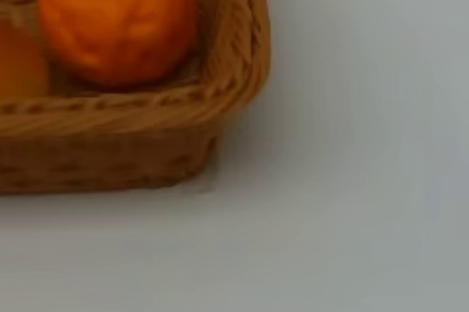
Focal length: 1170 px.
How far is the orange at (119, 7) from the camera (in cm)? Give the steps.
Physical size ≈ 7.2 cm
Opposite edges: (39, 7), (197, 7)
Apparent size = 197 − 39 = 158 px
Depth = focal length × physical size ÷ apparent size = 1170 × 7.2 ÷ 158 = 53.3 cm
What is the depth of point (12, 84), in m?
0.508
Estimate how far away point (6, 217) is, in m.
0.529
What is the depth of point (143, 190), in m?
0.543
